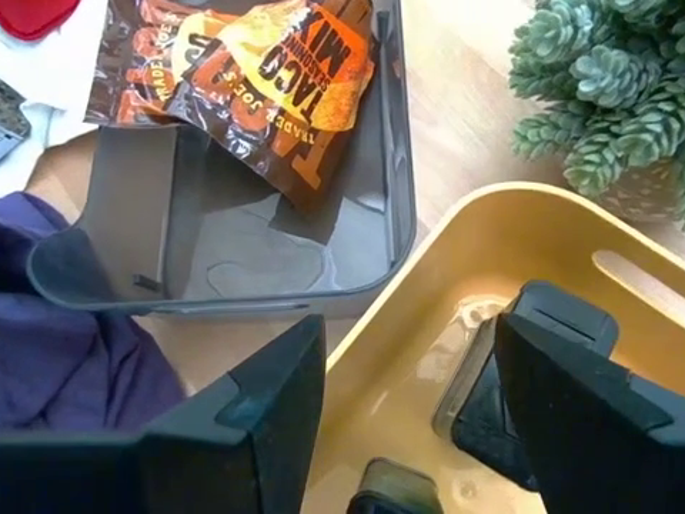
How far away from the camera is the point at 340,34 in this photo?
9.26 inches

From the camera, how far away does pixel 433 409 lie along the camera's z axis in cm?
21.4

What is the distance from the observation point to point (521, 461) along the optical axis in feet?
0.42

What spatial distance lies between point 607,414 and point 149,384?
204mm

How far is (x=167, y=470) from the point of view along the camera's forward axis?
0.04 meters

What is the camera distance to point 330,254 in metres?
0.24

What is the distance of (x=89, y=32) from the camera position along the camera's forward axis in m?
0.26

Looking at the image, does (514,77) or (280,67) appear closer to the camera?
(514,77)

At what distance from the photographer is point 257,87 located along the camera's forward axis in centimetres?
20.6

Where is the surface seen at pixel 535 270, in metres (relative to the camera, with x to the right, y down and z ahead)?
(0.086, 0.006, 0.201)

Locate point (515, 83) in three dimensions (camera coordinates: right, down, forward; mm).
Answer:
(68, -68, 178)

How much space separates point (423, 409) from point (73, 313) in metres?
0.15

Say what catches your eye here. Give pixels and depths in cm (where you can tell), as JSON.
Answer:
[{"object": "dark jar", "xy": [470, 407], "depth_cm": 13.6}, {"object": "yellow tray", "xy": [652, 287]}]

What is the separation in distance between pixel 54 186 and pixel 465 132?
239 mm

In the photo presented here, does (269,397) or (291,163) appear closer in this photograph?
(269,397)

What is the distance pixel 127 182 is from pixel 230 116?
0.08m

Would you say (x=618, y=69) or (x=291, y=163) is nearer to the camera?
(x=618, y=69)

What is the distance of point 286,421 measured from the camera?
0.236 ft
